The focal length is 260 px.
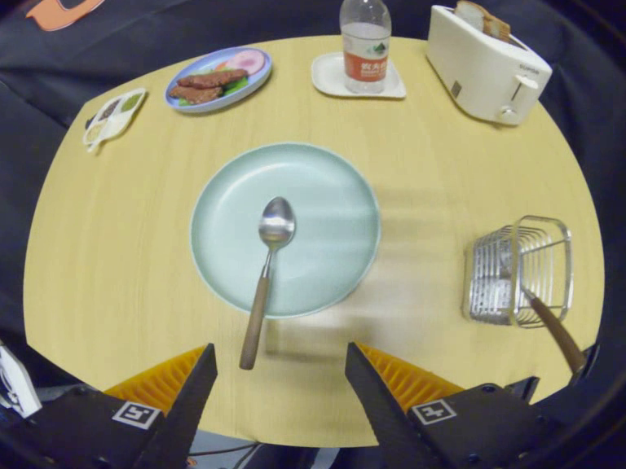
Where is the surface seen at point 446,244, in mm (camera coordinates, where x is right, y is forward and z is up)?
(144, 256, -12)

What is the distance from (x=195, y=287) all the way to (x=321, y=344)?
15.7 cm

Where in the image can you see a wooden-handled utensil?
(555, 333)

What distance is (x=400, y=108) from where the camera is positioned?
1.062 feet

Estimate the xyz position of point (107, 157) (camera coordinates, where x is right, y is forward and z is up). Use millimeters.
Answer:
(-379, 358, 171)

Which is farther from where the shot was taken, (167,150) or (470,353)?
(167,150)

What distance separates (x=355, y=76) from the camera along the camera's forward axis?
11.61 inches

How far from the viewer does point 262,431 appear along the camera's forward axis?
209 millimetres

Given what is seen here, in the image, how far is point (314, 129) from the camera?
0.323 m

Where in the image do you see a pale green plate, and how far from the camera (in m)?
(322, 184), 0.286 m

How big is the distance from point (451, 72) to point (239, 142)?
13.54 inches

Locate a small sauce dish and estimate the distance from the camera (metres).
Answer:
(114, 116), 0.374 metres

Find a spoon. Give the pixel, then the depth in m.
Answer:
(268, 269), 0.248 m

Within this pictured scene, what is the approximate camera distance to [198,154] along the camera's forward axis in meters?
0.331

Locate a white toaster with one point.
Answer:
[485, 62]

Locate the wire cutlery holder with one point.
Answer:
(518, 269)

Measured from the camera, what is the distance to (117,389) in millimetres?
66

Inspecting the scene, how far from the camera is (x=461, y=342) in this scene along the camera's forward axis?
0.222 meters

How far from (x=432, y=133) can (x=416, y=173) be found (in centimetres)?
8.9

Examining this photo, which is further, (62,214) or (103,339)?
(62,214)

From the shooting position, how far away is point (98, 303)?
0.275 metres

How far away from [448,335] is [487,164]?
0.248m

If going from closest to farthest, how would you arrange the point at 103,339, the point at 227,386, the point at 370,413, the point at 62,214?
the point at 370,413 → the point at 227,386 → the point at 103,339 → the point at 62,214
